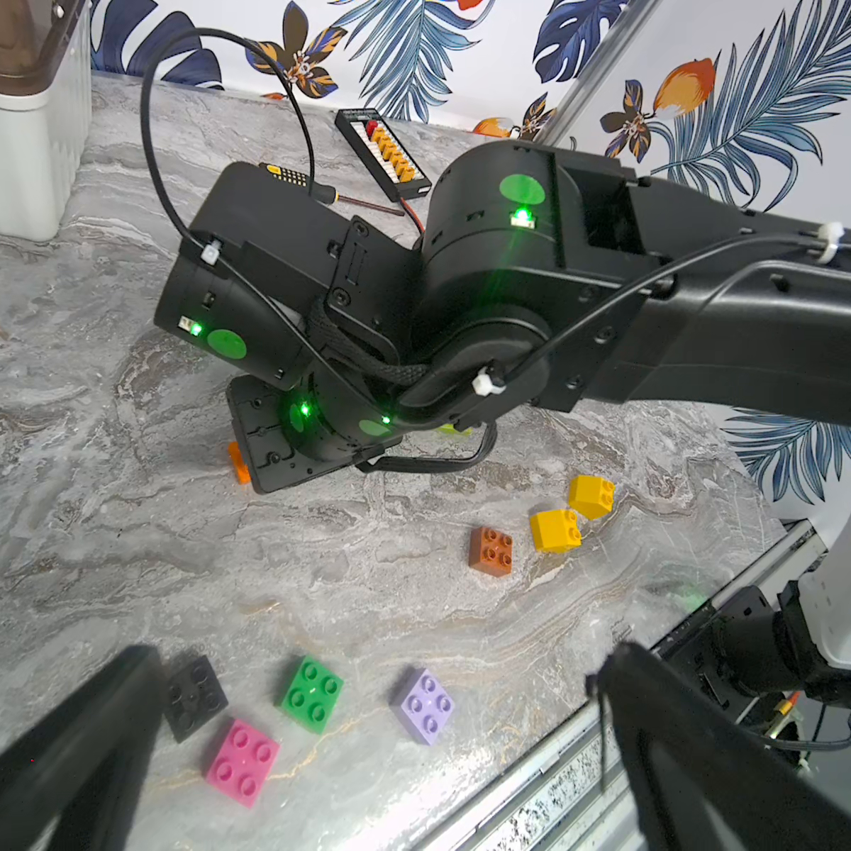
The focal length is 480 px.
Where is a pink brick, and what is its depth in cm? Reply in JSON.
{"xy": [241, 761], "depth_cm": 28.1}
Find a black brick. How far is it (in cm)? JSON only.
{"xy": [195, 697], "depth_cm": 28.4}
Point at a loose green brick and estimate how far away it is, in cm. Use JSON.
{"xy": [313, 693], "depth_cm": 31.1}
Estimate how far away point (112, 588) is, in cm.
30.7
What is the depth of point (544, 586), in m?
0.44
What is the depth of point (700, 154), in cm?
72.8
